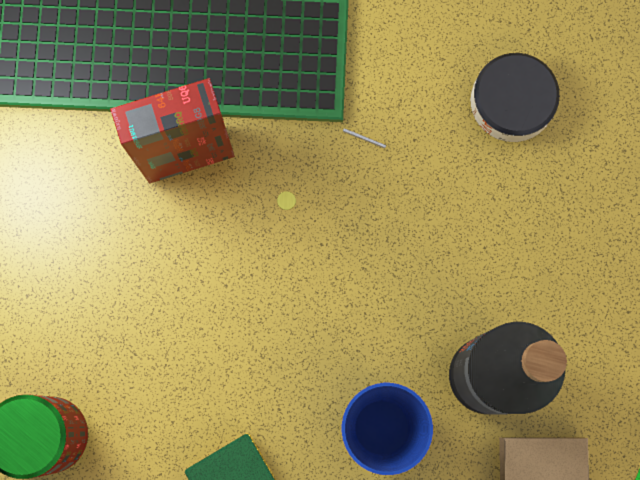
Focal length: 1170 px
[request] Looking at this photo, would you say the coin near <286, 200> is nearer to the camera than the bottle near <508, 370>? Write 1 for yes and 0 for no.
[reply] 0
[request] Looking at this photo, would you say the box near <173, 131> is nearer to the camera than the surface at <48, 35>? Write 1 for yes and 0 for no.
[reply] 1
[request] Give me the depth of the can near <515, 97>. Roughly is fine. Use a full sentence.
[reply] From where the picture was taken, the can near <515, 97> is about 116 centimetres away.
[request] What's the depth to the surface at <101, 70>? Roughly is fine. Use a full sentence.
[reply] The camera is separated from the surface at <101, 70> by 118 centimetres.
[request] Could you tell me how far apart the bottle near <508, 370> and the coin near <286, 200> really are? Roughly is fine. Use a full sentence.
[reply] From the bottle near <508, 370> to the coin near <286, 200> it is 34 centimetres.
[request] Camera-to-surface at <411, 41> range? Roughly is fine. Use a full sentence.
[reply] From the look of it, the surface at <411, 41> is 120 centimetres from the camera.
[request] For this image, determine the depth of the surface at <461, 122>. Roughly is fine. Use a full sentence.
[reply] The camera is separated from the surface at <461, 122> by 119 centimetres.
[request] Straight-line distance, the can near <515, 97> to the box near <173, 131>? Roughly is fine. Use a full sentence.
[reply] The can near <515, 97> and the box near <173, 131> are 35 centimetres apart.
